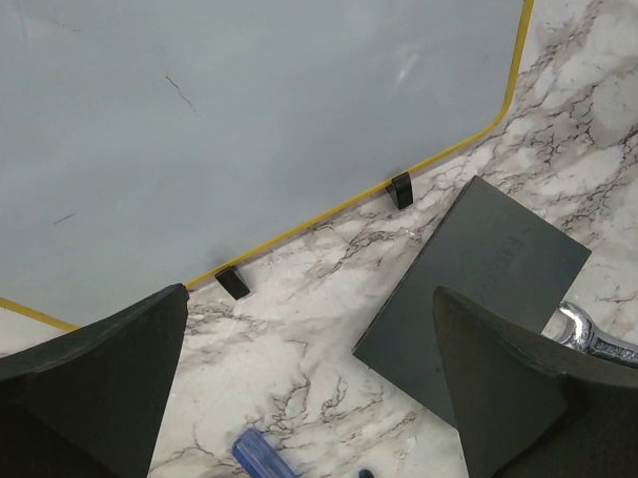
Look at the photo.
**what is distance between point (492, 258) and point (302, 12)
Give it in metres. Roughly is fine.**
0.21 m.

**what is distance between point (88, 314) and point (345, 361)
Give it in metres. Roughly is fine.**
0.18 m.

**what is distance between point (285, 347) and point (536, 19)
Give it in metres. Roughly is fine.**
0.34 m.

